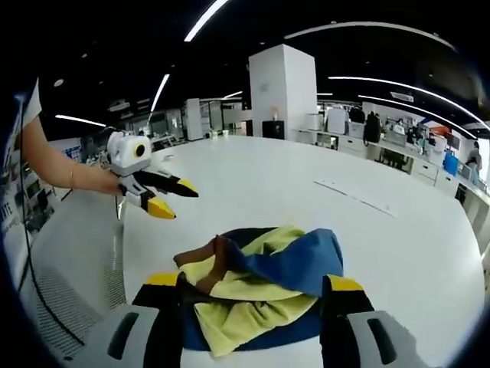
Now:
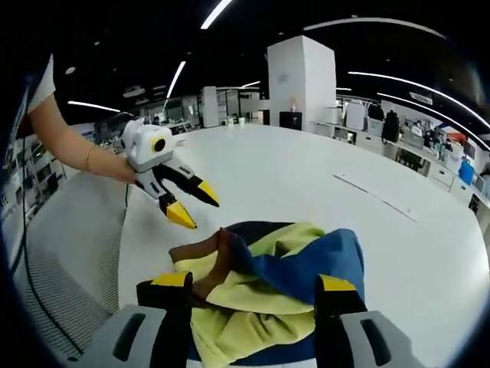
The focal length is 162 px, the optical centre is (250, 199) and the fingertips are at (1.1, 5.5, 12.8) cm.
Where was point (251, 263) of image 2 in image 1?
[244, 261]
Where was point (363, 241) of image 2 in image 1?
[341, 239]
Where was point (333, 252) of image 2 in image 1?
[311, 248]
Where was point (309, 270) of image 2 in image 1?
[293, 263]
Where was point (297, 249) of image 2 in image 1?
[281, 248]
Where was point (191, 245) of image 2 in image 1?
[191, 251]
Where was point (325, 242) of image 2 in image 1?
[305, 241]
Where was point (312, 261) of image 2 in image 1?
[295, 256]
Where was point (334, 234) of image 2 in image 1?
[313, 234]
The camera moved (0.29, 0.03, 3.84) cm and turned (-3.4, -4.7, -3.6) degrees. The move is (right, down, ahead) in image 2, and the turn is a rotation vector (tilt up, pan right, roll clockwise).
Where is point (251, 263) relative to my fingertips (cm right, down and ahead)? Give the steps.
Match in image 1: (244, 261)
Lens distortion: small
Without the rotation = (244, 261) rotated by (3.4, 4.7, 3.6) degrees = (254, 250)
Parallax in y = 250 - 263 = -13 px
Pixels from centre = 250 - 199 = 51 px
Depth = (focal length * move down - pixels from centre * move ahead) / parallax = (162 * 0.03 - 51 * 3.84) / (-13) = (4.86 - 195.84) / (-13) = -190.98 / (-13) = 14.7 cm
Right of the camera ≈ 0.1 cm
Down from the camera ≈ 6.1 cm
Offset = (right, down, depth) - fingertips = (0.1, 6.1, 14.7) - (1.1, 5.5, 12.8) = (-1.0, 0.6, 1.9) cm
Is that point where the fingertips would close? no
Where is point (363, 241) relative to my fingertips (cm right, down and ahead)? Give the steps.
Match in image 1: (341, 239)
Lens distortion: too large to triangulate
Estimated depth ≈ 22.0 cm
Right of the camera ≈ 19.0 cm
Down from the camera ≈ 7.2 cm
Offset = (right, down, depth) - fingertips = (19.0, 7.2, 22.0) - (1.1, 5.5, 12.8) = (17.9, 1.7, 9.2) cm
Is that point where the fingertips would close? no
